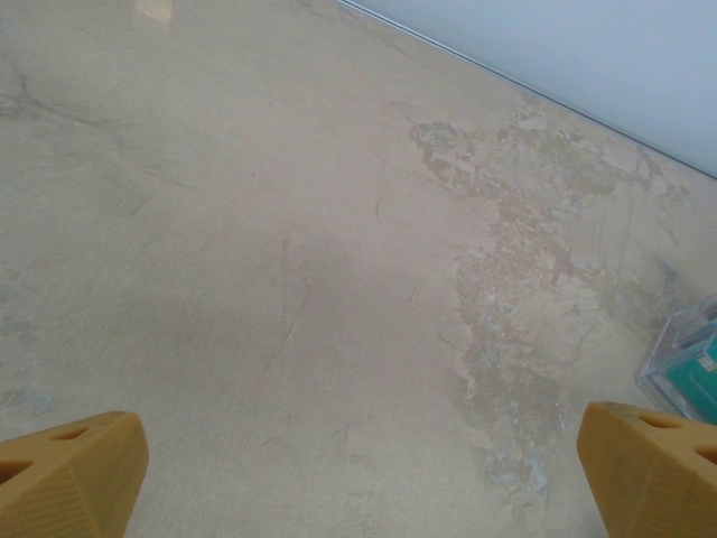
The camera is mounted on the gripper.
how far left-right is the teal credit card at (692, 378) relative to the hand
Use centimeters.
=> 25.3 centimeters right.
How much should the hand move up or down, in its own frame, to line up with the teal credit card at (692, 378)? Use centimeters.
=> 14.6 centimeters down.
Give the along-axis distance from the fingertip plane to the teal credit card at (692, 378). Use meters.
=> 0.187 meters.
